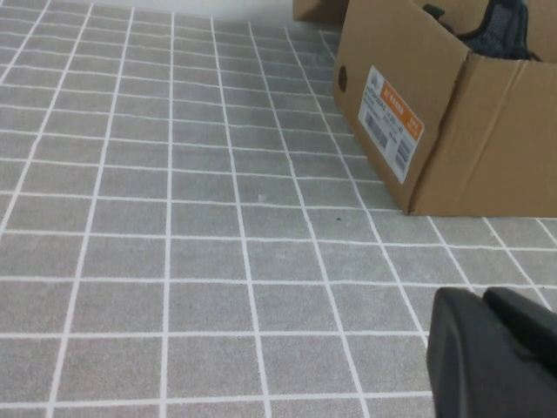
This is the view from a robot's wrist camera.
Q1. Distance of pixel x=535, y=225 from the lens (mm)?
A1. About 421 mm.

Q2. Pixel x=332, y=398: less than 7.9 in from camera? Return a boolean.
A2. False

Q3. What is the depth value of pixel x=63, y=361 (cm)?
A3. About 25.6 cm.

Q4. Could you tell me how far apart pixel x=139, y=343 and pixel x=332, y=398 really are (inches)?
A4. About 4.0 in.

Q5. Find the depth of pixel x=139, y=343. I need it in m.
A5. About 0.271 m.

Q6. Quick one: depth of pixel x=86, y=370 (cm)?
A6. About 25.4 cm.

